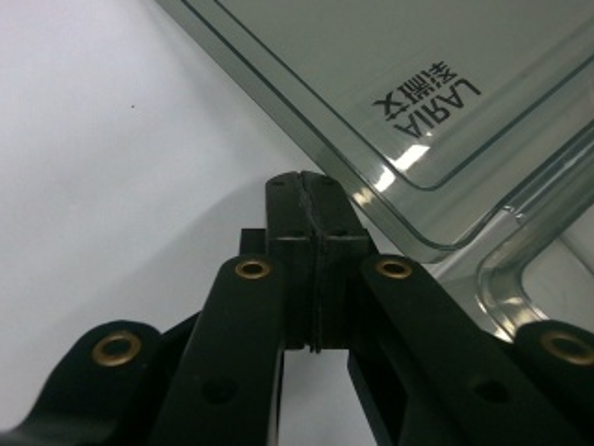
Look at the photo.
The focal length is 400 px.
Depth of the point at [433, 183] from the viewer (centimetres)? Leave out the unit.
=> 11.1
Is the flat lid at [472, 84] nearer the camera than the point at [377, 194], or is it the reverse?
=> point at [377, 194]
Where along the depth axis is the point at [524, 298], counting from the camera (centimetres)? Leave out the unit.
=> 10.6
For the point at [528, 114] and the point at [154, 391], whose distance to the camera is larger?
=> point at [528, 114]
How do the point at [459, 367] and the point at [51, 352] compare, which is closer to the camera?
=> point at [459, 367]
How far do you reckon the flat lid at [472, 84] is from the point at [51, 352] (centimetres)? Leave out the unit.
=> 14.7
